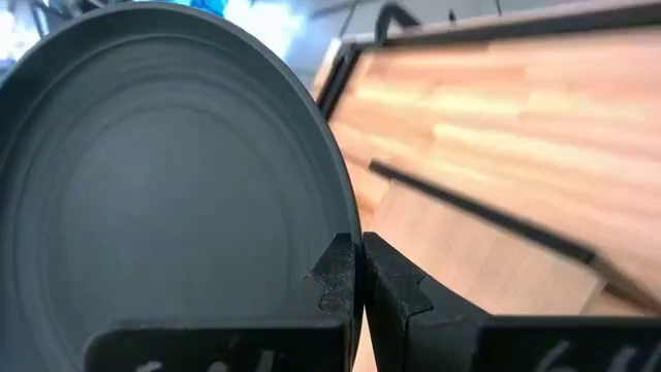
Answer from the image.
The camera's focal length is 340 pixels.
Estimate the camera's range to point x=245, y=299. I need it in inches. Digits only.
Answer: 5.4
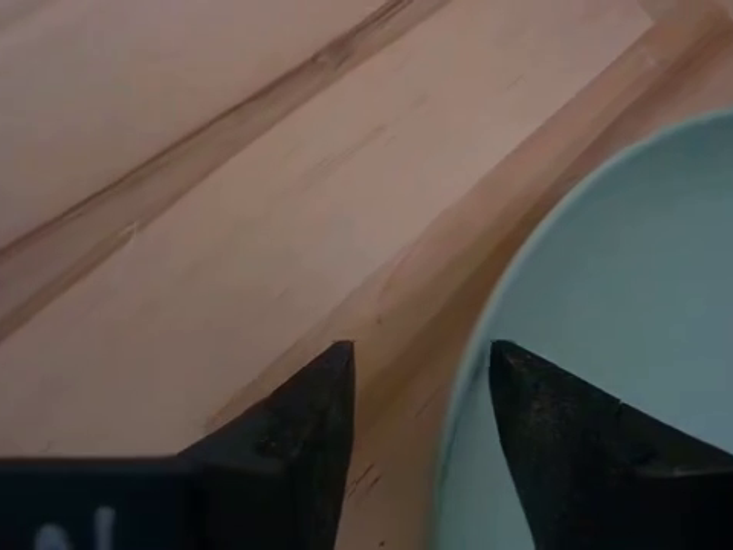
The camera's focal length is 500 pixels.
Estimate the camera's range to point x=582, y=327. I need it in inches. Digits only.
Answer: 5.0
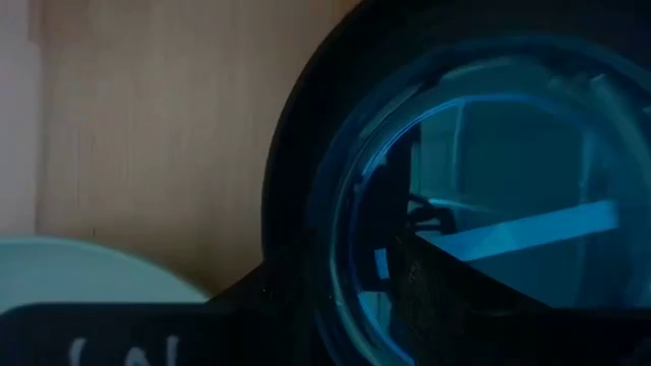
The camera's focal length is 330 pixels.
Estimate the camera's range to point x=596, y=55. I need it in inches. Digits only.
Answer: 4.9
